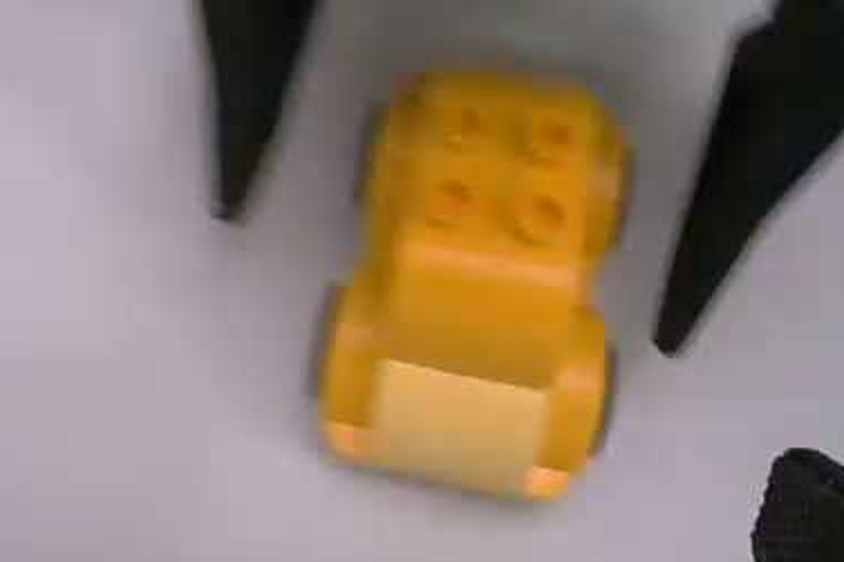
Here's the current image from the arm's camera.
1. how far forward along the gripper's axis is the yellow car relative to the finger tips
Measure in centimetres. No need to be exact. Just the number.
6
2. Which way should I jog the tool to line it up with the yellow car, left or right?
right
